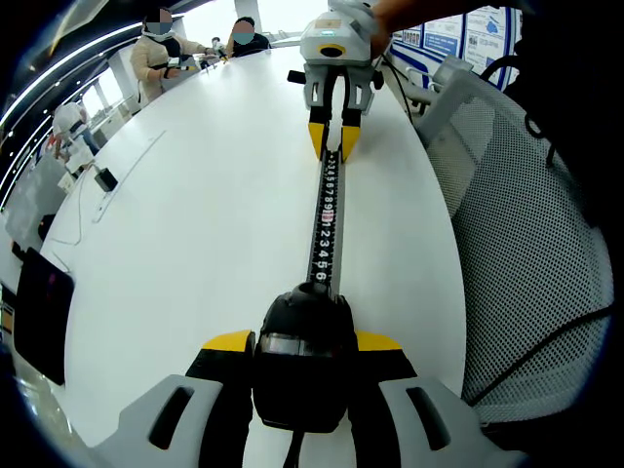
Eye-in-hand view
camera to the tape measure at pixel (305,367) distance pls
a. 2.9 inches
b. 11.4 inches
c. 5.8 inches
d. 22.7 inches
a
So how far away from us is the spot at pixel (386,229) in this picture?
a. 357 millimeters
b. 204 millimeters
b
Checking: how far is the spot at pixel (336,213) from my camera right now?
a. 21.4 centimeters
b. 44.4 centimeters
a
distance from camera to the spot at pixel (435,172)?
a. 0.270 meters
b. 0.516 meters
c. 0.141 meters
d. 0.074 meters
a
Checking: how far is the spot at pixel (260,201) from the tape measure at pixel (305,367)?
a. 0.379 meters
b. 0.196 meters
b
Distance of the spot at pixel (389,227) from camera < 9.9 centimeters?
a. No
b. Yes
a
